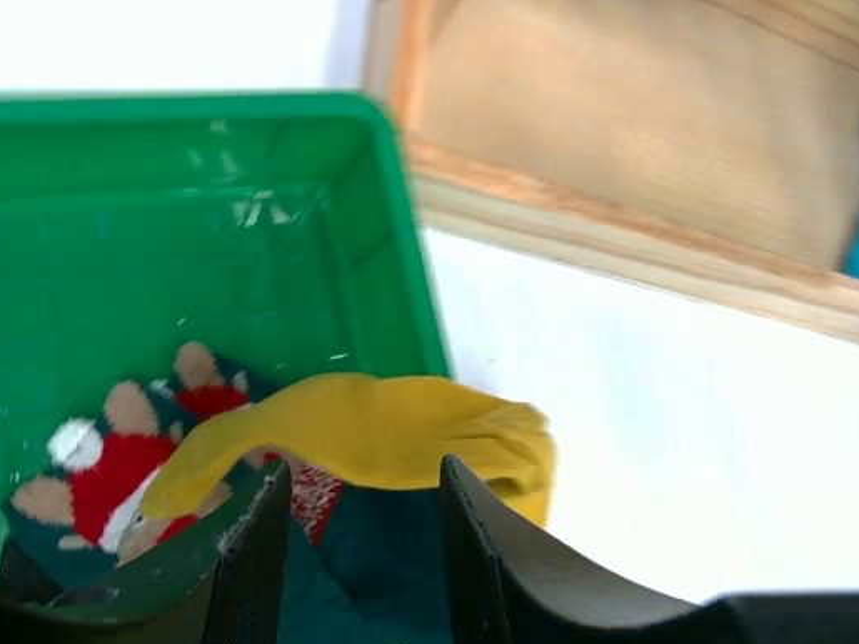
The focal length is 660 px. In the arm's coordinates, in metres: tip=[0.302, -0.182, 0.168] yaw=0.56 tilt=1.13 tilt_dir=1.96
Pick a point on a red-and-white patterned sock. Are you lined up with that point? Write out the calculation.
Red-and-white patterned sock: at (114, 476)
Going straight down, the gripper lands at: (241, 500)
Error right in the image ≈ -0.054 m
Error up in the image ≈ 0.008 m
Image right, in the arm's axes = (cos(yaw), sin(yaw)) = (cos(0.56), sin(0.56)) = (0.847, 0.531)
Image up, in the arm's axes = (-sin(yaw), cos(yaw)) = (-0.531, 0.847)
Move = error right · image right + error up · image up = -0.054 · (0.847, 0.531) + 0.008 · (-0.531, 0.847) = (-0.050, -0.022) m
Target = tip + move = (0.302, -0.182) + (-0.050, -0.022) = (0.252, -0.204) m
Length of the move = √((-0.050)² + (-0.022)²) = 0.055 m
Lined up (within 0.02 m)? 0.055 ≥ 0.02, so no
